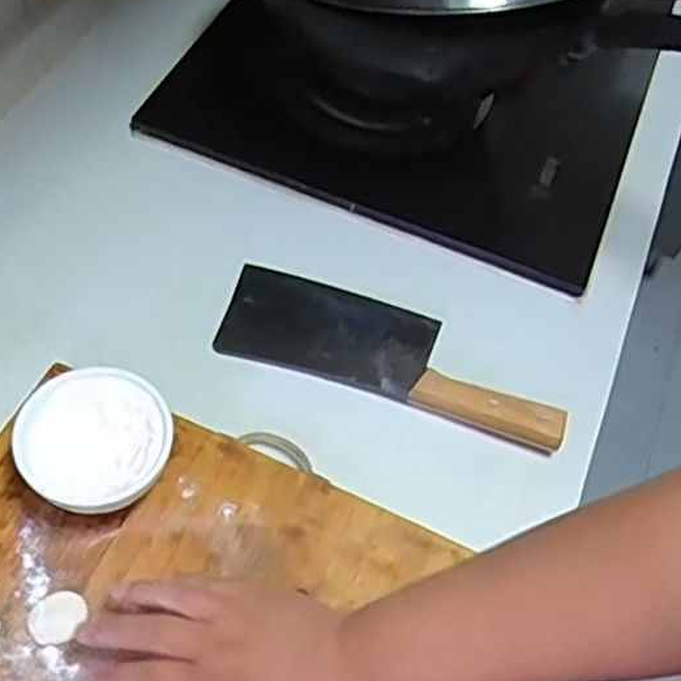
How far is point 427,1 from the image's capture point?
1.952 feet

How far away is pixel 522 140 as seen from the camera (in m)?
0.825

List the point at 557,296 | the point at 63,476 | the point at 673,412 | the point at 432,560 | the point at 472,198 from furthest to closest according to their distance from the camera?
1. the point at 673,412
2. the point at 472,198
3. the point at 557,296
4. the point at 432,560
5. the point at 63,476

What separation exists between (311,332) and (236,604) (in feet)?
0.858

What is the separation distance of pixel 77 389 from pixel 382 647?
0.254 meters

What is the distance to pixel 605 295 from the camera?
720 mm

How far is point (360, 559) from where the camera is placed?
0.549 meters

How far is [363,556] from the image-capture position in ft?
1.804

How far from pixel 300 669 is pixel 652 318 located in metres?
1.461

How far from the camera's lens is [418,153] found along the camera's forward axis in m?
0.807

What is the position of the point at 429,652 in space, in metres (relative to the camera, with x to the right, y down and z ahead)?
(0.044, 0.155, 0.417)

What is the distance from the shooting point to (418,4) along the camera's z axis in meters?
0.592

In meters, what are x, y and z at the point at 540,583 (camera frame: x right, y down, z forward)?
(0.093, 0.114, 0.398)

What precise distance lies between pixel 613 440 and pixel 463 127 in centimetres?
127.1

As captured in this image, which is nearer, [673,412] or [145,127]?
[145,127]

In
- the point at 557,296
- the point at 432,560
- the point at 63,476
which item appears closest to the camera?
the point at 63,476

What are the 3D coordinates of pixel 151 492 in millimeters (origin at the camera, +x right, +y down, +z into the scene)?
(-130, 104, 560)

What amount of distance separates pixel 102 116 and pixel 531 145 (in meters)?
0.420

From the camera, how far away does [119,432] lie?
52.8 cm

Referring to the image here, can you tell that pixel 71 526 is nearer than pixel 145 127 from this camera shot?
Yes

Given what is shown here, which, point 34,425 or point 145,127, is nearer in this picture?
point 34,425

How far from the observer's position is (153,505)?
0.553 m

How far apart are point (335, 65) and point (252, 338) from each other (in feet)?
0.917
